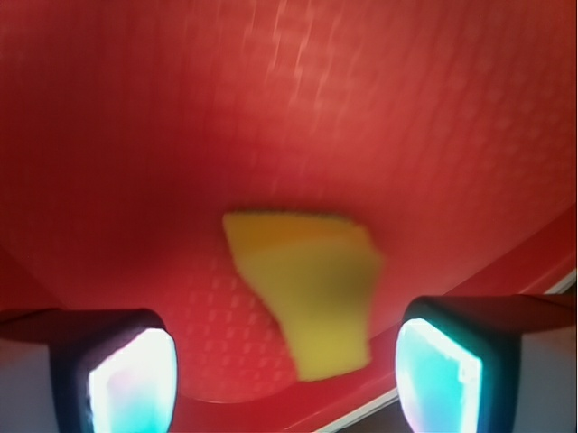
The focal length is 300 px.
> Quick one: depth of the surface at [517, 285]?
1) 78 millimeters
2) 119 millimeters
3) 182 millimeters
2
> From the camera's viewpoint, is the surface at [358, 29] closer in than the surface at [304, 321]?
1) No
2) Yes
2
> Depth of the surface at [435, 39] from the viewer?
1) 89 millimeters
2) 125 millimeters
1
